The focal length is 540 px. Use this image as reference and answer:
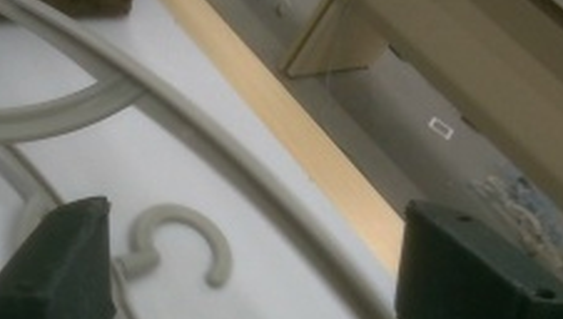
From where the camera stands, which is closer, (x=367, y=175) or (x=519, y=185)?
(x=367, y=175)

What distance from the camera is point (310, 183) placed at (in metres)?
0.436

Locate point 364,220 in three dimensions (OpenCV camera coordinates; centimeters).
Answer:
(6.8, 5.2, 46.6)

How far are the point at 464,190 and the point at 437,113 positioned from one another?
1.514 feet

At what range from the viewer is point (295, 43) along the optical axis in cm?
195.7

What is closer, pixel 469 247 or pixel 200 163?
pixel 469 247

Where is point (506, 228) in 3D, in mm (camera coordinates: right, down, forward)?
(794, 250, 2045)

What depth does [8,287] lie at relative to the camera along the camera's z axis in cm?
6.7

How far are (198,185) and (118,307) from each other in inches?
4.82

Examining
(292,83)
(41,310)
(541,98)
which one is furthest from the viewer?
(292,83)

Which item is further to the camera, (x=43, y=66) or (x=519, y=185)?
(x=519, y=185)

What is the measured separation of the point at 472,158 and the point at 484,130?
26.90 inches

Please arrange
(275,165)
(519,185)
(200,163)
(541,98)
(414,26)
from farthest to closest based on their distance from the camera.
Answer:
(519,185) → (414,26) → (541,98) → (275,165) → (200,163)

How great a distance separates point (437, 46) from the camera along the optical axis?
167.0 centimetres

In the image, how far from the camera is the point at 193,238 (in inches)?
13.05

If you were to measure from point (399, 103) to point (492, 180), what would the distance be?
0.467 m

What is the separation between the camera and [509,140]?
1.601 m

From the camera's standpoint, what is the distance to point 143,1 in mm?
496

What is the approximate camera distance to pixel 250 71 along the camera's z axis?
1.777ft

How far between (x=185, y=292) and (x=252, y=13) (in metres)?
2.082

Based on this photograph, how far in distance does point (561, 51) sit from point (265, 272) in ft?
4.494

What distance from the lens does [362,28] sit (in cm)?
207.3

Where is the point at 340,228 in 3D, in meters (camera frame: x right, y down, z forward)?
(0.043, 0.052, 0.416)
